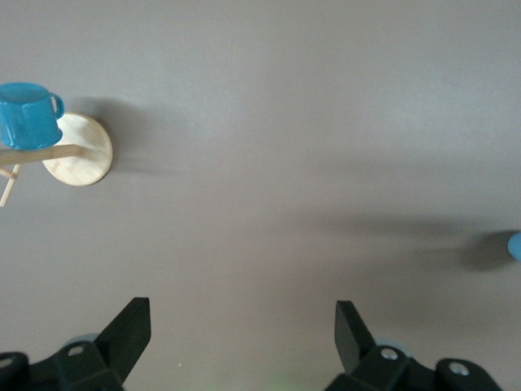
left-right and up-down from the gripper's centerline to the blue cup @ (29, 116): 29.8 cm to the left, 14.9 cm up
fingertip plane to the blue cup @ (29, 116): 26.1 cm
